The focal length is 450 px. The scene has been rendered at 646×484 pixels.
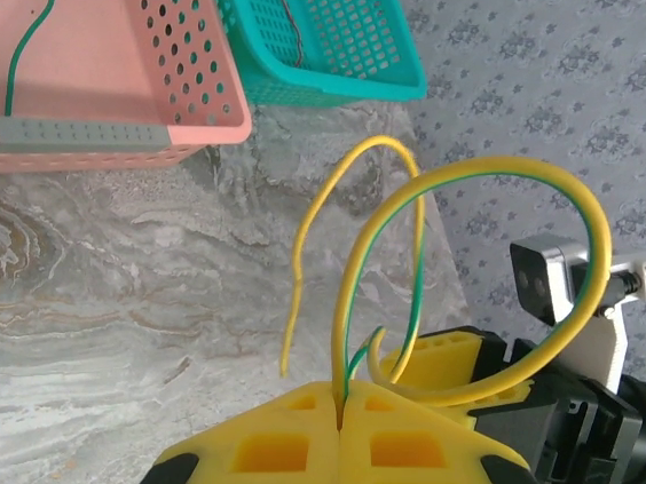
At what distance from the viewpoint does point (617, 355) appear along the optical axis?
21.4 centimetres

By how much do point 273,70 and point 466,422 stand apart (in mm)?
229

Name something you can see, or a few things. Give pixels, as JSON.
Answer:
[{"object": "thinner yellow cable", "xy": [301, 240]}]

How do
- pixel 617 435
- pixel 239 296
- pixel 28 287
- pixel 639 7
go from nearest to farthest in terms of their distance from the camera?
pixel 617 435 → pixel 28 287 → pixel 239 296 → pixel 639 7

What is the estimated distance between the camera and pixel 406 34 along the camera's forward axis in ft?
1.552

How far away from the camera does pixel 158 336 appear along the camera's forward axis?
293 mm

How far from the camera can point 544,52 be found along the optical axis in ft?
2.017

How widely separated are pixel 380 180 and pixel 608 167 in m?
0.309

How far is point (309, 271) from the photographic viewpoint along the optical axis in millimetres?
418

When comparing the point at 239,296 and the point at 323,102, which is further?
the point at 323,102

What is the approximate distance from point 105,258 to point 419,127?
1.915 ft

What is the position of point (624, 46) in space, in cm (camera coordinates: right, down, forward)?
(38.5, -25.0, 55.8)

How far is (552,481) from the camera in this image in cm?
20.1

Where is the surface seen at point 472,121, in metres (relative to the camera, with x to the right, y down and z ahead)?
(0.232, -0.186, 0.689)

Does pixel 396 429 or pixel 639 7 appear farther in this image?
pixel 639 7

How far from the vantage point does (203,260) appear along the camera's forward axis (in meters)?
0.335

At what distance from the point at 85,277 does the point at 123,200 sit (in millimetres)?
58

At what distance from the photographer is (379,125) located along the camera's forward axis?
598mm
